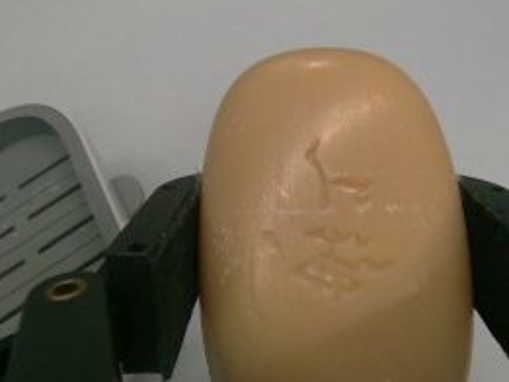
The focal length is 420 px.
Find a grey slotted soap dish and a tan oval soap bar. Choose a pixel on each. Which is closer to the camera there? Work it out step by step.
Grey slotted soap dish: pixel (8, 219), depth ≈ 17.0 cm
Tan oval soap bar: pixel (336, 262), depth ≈ 7.5 cm
Compare the depths: 7.5 < 17.0
Answer: tan oval soap bar
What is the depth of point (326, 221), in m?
0.077
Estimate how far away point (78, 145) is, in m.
0.162
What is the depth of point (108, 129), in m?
0.237
